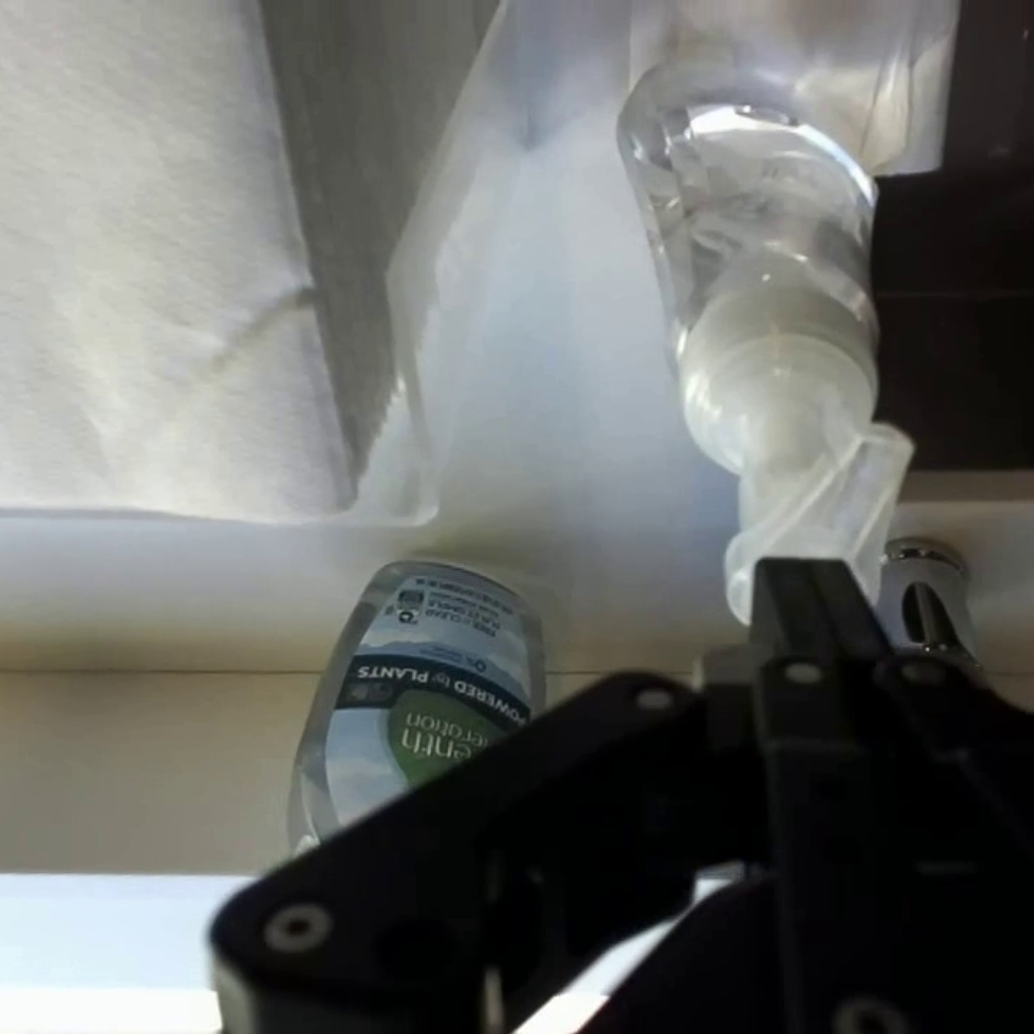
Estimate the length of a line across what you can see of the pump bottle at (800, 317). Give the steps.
Actual size ≈ 4.4 cm
Opposite edges: (671, 349), (872, 300)
Apparent size = √((872 − 671)² + (349 − 300)²) = 207 px
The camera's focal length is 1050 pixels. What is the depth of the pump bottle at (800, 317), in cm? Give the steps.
Depth = focal length × actual size / apparent size = 1050 × 4.4 / 207 = 22.3 cm
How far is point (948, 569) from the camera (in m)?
0.417
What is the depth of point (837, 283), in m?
0.229
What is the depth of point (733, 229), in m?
0.245
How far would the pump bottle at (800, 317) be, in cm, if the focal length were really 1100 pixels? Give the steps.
Depth = focal length × actual size / apparent size = 1100 × 4.4 / 207 = 23.4 cm
